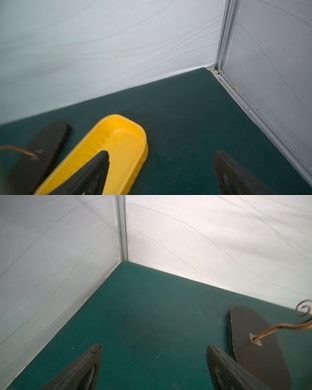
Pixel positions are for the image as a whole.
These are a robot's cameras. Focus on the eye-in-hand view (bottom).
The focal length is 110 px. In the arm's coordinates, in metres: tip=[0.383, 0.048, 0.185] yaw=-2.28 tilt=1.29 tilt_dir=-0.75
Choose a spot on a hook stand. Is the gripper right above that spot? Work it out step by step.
Hook stand: at (253, 340)
Where the gripper would land: (144, 386)
Gap right in the picture ~ 0.271 m
Gap up in the picture ~ 0.086 m
Picture right, in the arm's axes = (cos(yaw), sin(yaw)) = (cos(-2.28), sin(-2.28)) = (-0.651, -0.759)
Picture up, in the arm's axes = (-sin(yaw), cos(yaw)) = (0.759, -0.651)
Move = gap right * picture right + gap up * picture up = 0.271 * (-0.651, -0.759) + 0.086 * (0.759, -0.651) = (-0.111, -0.262) m
Target = tip + move = (0.383, 0.048) + (-0.111, -0.262) = (0.272, -0.214) m
Length of the move = sqrt((-0.111)**2 + (-0.262)**2) = 0.285 m
Lined up (within 0.02 m)? 0.285 >= 0.02, so no
